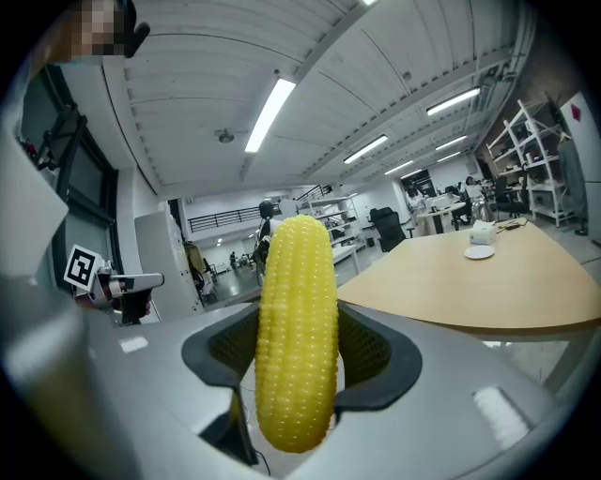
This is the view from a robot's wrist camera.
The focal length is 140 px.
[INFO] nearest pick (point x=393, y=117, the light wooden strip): light wooden strip not visible
